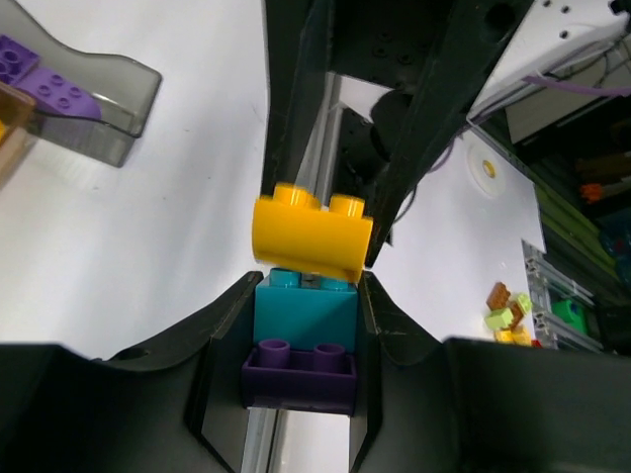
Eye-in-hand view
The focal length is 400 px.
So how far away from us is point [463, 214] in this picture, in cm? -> Roughly 73.1 centimetres.
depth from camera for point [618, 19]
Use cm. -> Around 35.7 centimetres.
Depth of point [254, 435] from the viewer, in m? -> I'd estimate 0.365 metres.
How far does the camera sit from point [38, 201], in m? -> Depth: 0.330 metres.
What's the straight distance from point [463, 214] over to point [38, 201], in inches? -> roughly 25.4 inches
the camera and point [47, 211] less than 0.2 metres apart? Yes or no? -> no
